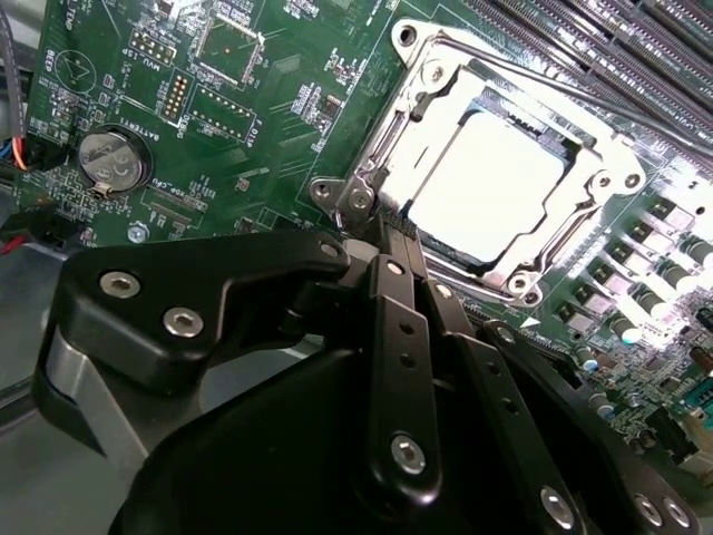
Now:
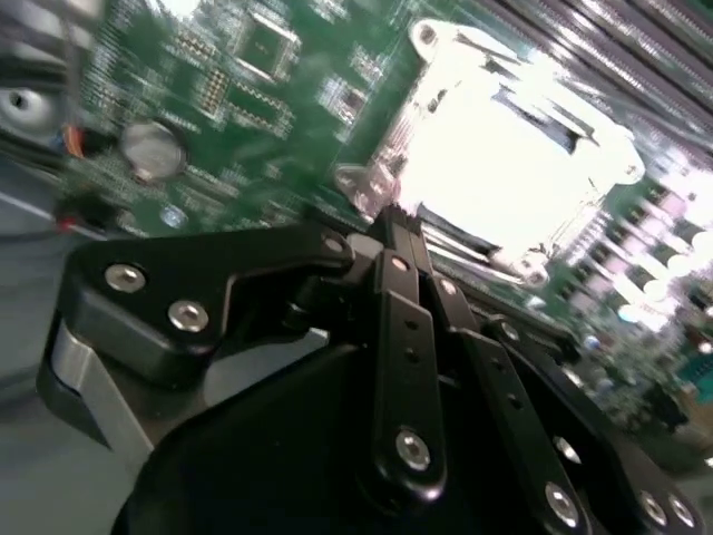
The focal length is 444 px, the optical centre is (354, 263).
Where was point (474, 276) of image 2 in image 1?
[464, 295]
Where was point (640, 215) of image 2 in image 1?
[643, 231]
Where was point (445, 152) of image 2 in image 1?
[429, 163]
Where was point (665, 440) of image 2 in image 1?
[672, 469]
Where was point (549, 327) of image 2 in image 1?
[545, 348]
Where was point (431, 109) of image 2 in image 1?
[415, 118]
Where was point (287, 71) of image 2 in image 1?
[256, 76]
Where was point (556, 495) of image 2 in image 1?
on the gripper
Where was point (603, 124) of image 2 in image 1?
[603, 132]
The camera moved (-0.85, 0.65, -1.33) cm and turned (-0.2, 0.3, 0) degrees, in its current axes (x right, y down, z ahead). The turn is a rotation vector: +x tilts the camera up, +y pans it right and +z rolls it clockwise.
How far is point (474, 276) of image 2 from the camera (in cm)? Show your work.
In image 1: (464, 295)
Lens distortion: small
With the camera's turn undone = (464, 295) rotated by (0.2, -0.3, 0) degrees = (462, 293)
Disparity in y = 293 − 276 = 17 px
Pixels from centre = 293 − 263 = 30 px
Depth = (focal length × move down − pixels from centre × move ahead) / disparity = (444 × 0.65 − 30 × (-1.33)) / 17 = (288.6 − (-39.9)) / 17 = 328.5 / 17 = 19.3 cm
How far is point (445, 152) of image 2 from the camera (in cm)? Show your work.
In image 1: (429, 163)
Lens distortion: small
With the camera's turn undone = (429, 163) rotated by (0.2, -0.3, 0) degrees = (427, 161)
Disparity in x = 427 − 445 = -18 px
Pixels from centre = 427 − 354 = 73 px
Depth = (focal length × move right − pixels from centre × move ahead) / disparity = (444 × (-0.85) − 73 × (-1.33)) / (-18) = (-377.4 − (-97.09)) / (-18) = -280.31 / (-18) = 15.6 cm
